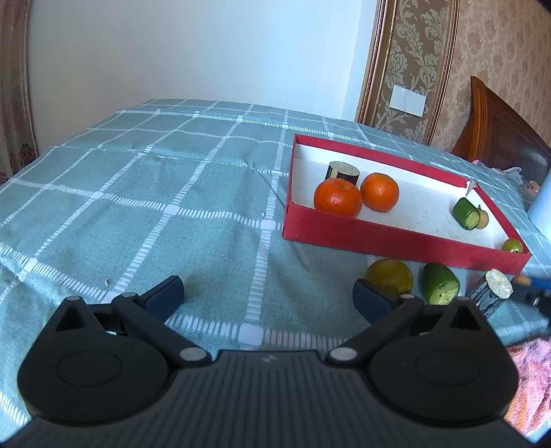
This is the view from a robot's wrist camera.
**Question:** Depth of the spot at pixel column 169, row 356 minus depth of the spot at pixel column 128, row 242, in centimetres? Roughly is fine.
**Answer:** -12 centimeters

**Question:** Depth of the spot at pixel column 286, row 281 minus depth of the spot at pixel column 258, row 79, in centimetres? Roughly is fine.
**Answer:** -59 centimeters

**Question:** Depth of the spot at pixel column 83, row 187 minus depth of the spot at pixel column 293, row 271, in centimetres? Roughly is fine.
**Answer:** 5 centimeters

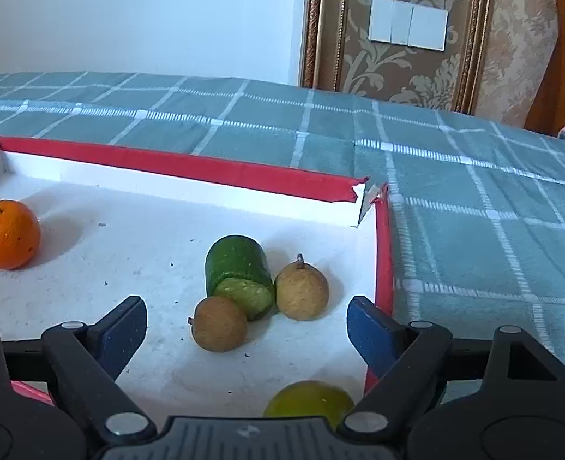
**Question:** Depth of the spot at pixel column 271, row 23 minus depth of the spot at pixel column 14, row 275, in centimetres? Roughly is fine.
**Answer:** 55 centimeters

